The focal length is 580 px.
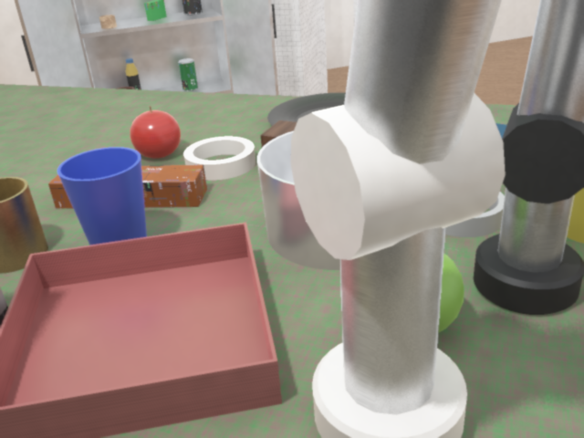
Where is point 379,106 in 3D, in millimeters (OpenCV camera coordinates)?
(41, -53, 277)

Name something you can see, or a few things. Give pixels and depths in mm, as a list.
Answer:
- cup (108, 196): 592 mm
- tray (136, 337): 523 mm

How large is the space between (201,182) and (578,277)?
451 millimetres

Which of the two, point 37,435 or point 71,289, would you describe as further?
point 71,289

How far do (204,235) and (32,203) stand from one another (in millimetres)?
201

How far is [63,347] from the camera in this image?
51.8cm

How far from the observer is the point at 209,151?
875 millimetres

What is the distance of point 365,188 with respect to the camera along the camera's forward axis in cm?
28.1

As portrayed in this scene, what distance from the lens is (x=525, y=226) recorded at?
49.7 cm

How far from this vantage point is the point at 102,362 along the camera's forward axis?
0.50 m

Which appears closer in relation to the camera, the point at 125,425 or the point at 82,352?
the point at 125,425

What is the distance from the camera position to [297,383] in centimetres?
46.5

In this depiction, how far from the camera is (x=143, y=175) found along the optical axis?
74.6 centimetres

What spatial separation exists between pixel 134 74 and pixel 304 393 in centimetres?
216.6

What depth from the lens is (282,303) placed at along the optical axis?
557mm

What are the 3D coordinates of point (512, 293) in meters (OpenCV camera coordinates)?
(0.193, 0.065, 0.511)

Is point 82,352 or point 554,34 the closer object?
point 554,34

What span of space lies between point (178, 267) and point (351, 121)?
1.214 ft
